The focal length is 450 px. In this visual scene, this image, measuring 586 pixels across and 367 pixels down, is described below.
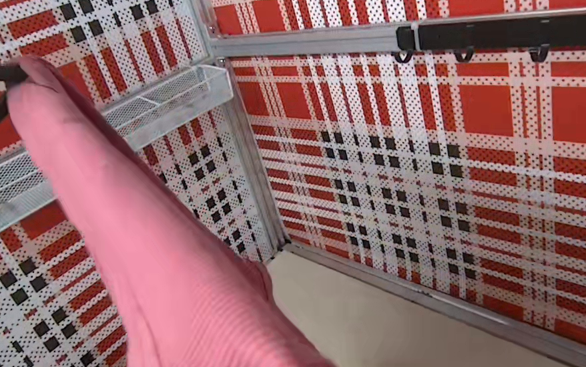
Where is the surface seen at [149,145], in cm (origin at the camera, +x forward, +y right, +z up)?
(82.5, -26.3, 6.6)

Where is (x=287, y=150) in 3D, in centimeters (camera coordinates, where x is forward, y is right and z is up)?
(89.0, -1.1, 6.2)

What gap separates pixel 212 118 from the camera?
0.906 m

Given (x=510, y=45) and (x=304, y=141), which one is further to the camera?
(x=304, y=141)

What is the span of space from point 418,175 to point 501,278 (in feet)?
0.651

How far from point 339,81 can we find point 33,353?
62.7 cm

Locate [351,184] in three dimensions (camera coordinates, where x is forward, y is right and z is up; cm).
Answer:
(82.2, 10.7, 0.0)

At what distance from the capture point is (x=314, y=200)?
2.986 feet

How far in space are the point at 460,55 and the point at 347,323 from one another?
490mm

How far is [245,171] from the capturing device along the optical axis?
38.75 inches

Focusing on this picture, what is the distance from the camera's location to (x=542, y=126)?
0.545 meters

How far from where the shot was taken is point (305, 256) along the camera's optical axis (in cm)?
102.5

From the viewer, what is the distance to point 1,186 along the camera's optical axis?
60.6 centimetres

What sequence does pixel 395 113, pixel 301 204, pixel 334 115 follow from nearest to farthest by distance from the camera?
1. pixel 395 113
2. pixel 334 115
3. pixel 301 204

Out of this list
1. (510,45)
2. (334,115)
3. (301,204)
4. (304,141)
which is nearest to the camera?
(510,45)

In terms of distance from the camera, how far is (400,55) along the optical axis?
2.030 feet

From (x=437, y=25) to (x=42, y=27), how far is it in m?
0.554

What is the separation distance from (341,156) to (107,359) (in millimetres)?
533

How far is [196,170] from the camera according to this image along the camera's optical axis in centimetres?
90.1

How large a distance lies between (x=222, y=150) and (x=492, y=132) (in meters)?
0.536

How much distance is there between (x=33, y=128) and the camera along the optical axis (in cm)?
29.3

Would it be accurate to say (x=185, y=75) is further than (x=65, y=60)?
Yes
